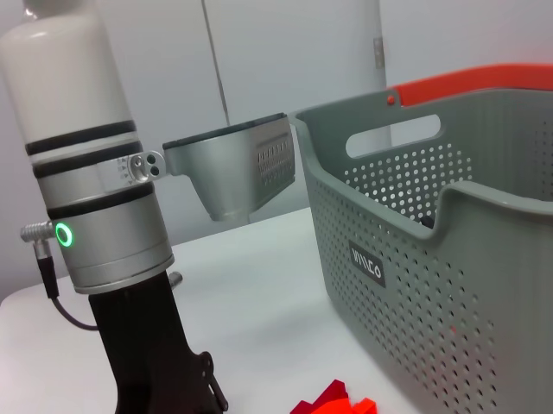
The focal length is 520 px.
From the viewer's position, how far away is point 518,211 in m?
0.215

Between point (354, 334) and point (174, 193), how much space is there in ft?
1.354

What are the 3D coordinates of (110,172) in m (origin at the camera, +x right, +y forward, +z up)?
(-0.096, 0.294, 0.021)

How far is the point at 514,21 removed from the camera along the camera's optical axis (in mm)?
536

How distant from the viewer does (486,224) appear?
0.775 feet

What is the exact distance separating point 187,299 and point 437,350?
1.140ft

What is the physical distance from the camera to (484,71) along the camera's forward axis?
54.8cm

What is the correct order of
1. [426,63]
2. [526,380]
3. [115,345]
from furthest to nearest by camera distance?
1. [426,63]
2. [115,345]
3. [526,380]

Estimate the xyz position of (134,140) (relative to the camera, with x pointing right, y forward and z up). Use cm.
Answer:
(-8.6, 30.8, 4.1)

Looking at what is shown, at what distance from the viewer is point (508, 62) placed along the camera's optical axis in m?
0.532

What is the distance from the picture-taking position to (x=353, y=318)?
17.94 inches

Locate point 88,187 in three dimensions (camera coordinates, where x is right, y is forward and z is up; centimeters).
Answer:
(-10.7, 29.1, 1.3)

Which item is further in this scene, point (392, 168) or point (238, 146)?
point (392, 168)

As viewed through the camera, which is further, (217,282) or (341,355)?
(217,282)

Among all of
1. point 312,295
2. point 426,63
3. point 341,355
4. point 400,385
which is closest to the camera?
point 400,385

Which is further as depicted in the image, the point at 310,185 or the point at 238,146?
the point at 310,185

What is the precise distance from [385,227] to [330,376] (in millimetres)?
164

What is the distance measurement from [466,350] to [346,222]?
14.1cm

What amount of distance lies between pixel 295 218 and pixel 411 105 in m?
0.284

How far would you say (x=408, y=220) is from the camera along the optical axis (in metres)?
0.305

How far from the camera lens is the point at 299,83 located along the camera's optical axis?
30.69 inches

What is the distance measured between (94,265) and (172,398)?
0.098 m

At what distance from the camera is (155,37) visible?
0.706 meters
